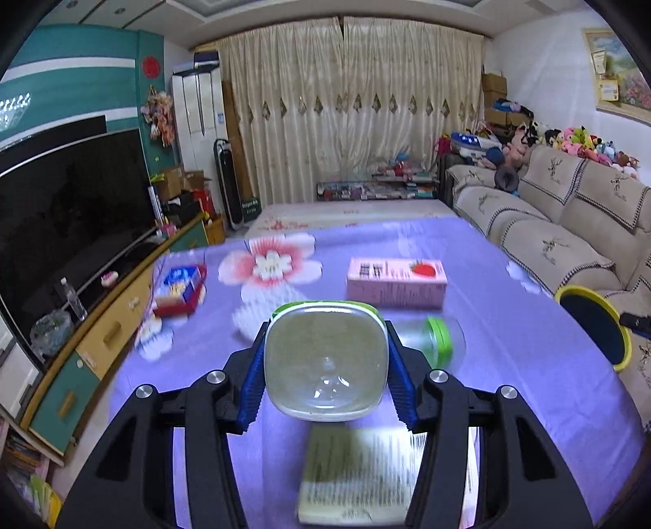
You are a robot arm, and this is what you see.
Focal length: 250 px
Prompt: What's the grasp width for the pink carton at (397, 281) (mm)? A rough figure will do. Don't use digits.
Response: sixty-three millimetres

Prompt: What distance separates the flat paper packet at (358, 476) from the camera (mm)? A rough figure will do. Don't use digits.
Response: one hundred seventeen millimetres

Prompt: which one is more distant the green-labelled drink bottle at (326, 362) or the purple-clothed table at (509, 366)
Response: the purple-clothed table

